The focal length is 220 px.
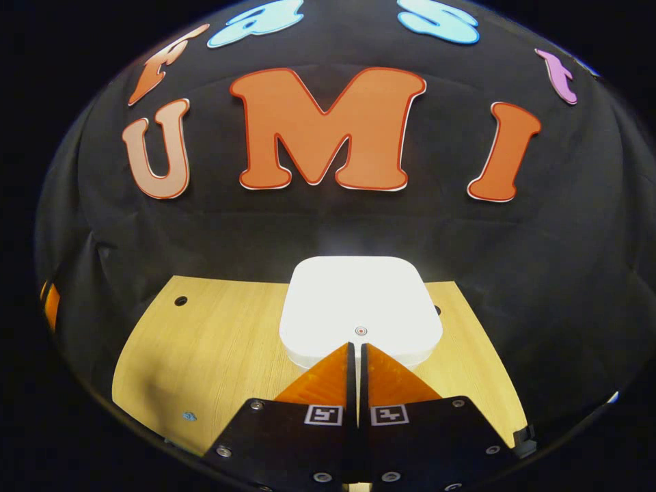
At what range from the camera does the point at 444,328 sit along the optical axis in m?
0.499

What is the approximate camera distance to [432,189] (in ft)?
1.384

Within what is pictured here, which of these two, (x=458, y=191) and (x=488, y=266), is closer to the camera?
(x=458, y=191)

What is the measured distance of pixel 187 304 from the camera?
23.33 inches

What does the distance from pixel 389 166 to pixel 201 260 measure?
25.06 inches

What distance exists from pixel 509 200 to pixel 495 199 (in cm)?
5.2

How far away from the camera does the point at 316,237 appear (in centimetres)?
54.2

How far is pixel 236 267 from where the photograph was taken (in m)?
0.660

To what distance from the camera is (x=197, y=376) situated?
366mm

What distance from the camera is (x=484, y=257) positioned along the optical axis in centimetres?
56.3

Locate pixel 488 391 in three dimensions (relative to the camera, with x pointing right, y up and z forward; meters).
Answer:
(0.345, -0.373, 0.281)

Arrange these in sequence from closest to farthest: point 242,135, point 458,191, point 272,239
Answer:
1. point 242,135
2. point 458,191
3. point 272,239

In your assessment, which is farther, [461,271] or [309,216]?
[461,271]

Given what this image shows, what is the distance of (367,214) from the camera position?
0.483 metres

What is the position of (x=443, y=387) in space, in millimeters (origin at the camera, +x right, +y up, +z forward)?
(239, -350, 334)

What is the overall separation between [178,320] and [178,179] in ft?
1.485

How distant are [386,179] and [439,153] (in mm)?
127

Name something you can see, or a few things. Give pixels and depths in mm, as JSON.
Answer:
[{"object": "wooden desktop", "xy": [216, 341], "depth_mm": 479}]
